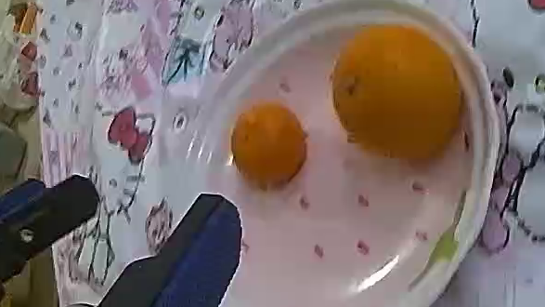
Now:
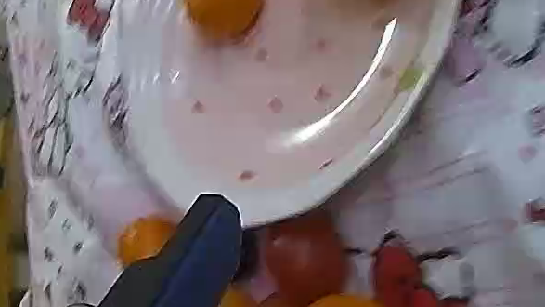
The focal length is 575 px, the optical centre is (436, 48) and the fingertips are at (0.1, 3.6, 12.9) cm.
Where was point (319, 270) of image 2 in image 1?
out of view
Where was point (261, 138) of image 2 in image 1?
[305, 281]
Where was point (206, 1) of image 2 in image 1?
[253, 151]
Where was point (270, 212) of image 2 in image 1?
out of view
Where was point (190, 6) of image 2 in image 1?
[237, 153]
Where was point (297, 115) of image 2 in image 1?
[339, 264]
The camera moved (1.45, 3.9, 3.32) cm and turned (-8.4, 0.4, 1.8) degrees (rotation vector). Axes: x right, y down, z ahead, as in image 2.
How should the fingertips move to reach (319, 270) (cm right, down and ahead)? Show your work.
Same point in image 1: out of view, so can't triangulate
Estimated depth ≈ 20.3 cm
Right of the camera ≈ -4.4 cm
Down from the camera ≈ 8.4 cm
From the fingertips = (right, down, depth) − fingertips = (-4.4, 8.4, 20.3) − (0.1, 3.6, 12.9) = (-4.5, 4.8, 7.4) cm
Between the fingers? no
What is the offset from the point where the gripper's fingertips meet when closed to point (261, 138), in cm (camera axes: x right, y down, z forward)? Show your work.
Same point in image 1: (305, 281)
Lens distortion: too large to triangulate
Estimated depth ≈ 25.9 cm
Right of the camera ≈ -8.2 cm
Down from the camera ≈ 4.2 cm
From the fingertips = (right, down, depth) − fingertips = (-8.2, 4.2, 25.9) − (0.1, 3.6, 12.9) = (-8.3, 0.6, 13.0) cm
Between the fingers? no
